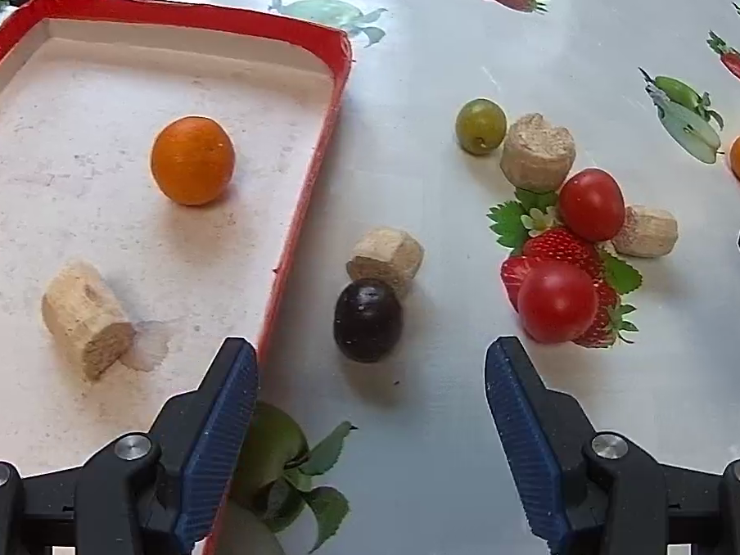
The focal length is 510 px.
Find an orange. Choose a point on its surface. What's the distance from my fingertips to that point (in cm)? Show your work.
Where the fingertips would meet: pixel (368, 349), depth ≈ 13.1 cm
Orange: pixel (192, 159), depth ≈ 18.4 cm
Forward = object depth - fingertip depth = 18.4 - 13.1 = 5.3 cm
Right of the fingertips ≈ -6.7 cm
Down from the fingertips ≈ -5.7 cm
Straight-line distance = √(forward² + right² + down²) = √(5.3² + (-6.7)² + (-5.7)²) = 10.3 cm
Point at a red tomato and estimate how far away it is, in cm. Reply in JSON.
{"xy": [557, 295], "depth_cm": 17.7}
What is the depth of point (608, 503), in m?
0.063
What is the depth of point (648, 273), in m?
0.219
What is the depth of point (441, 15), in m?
0.320
